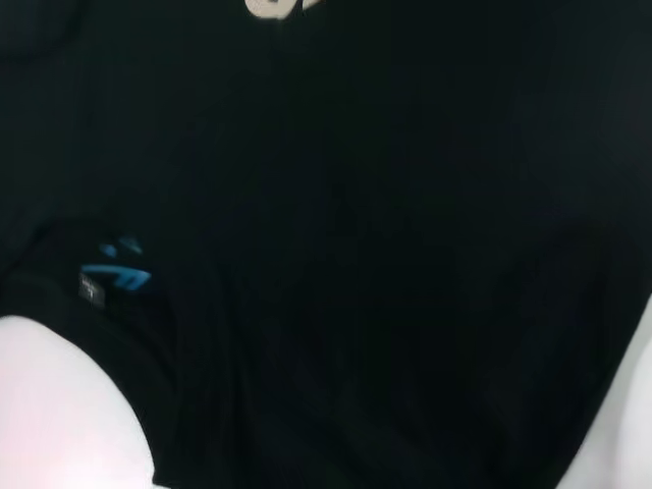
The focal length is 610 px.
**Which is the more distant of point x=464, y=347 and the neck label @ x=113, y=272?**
the neck label @ x=113, y=272

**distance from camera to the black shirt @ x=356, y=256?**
around 254 millimetres

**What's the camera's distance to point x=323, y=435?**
around 249 millimetres

